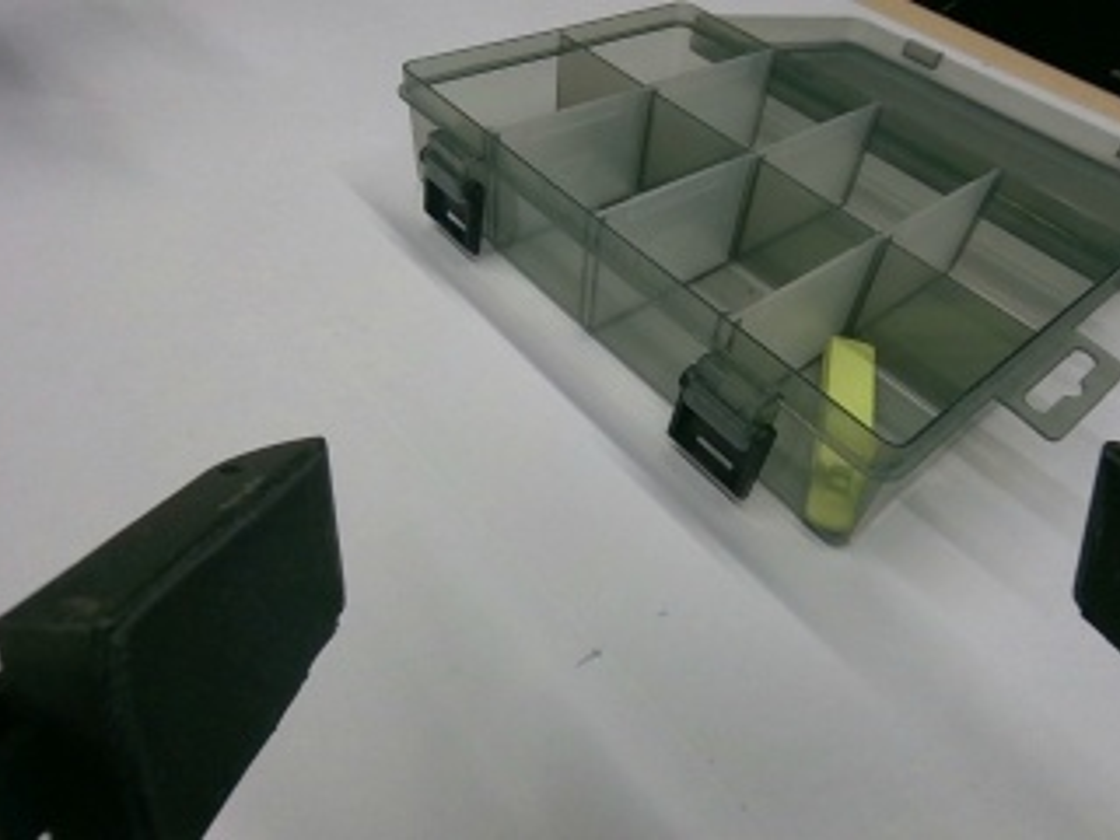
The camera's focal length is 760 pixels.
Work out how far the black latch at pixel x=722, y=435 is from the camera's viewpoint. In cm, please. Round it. 18 centimetres.
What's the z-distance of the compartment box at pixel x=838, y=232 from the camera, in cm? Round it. 22 centimetres.
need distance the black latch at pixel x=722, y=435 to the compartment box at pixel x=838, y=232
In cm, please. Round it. 8 centimetres.
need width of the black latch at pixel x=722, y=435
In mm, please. 25 millimetres.
